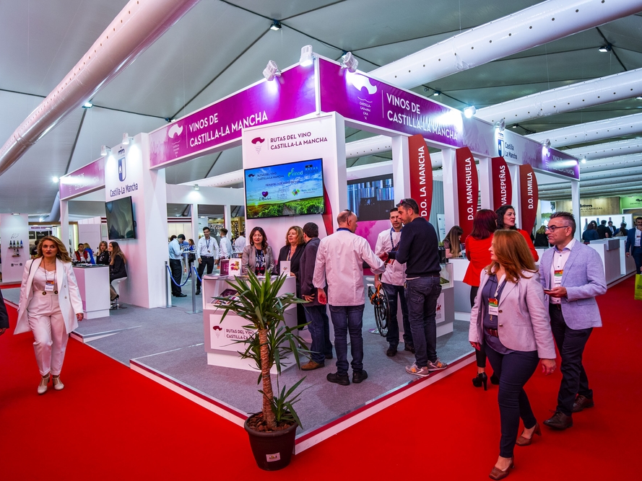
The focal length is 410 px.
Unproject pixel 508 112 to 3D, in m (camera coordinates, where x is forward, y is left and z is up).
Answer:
(7.87, -3.56, 2.45)

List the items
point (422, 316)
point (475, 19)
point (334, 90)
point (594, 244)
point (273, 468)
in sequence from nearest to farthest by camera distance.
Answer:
point (273, 468)
point (422, 316)
point (334, 90)
point (475, 19)
point (594, 244)

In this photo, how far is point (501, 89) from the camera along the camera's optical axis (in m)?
9.92

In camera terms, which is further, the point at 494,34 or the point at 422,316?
the point at 494,34

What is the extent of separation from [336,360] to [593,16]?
441cm

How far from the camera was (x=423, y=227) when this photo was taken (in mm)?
3364

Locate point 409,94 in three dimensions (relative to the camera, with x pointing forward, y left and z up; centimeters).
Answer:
(558, -119, 199)

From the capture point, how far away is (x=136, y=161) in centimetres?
741

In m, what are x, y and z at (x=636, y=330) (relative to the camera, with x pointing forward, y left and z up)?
(4.85, -3.68, -1.05)

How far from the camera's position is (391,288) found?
13.8 feet

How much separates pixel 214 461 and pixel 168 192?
8828mm

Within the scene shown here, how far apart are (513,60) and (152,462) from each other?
28.6 ft

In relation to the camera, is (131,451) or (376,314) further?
(376,314)

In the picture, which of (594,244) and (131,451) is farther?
(594,244)

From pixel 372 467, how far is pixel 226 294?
2.16 m

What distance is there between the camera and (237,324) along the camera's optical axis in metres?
3.68

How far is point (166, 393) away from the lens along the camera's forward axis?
334cm

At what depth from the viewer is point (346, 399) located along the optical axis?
298cm

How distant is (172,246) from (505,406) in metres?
7.77

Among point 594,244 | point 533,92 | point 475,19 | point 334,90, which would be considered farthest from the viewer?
point 533,92

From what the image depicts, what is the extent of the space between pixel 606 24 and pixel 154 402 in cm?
817

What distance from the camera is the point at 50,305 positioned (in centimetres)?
345

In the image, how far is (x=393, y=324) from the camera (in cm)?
416
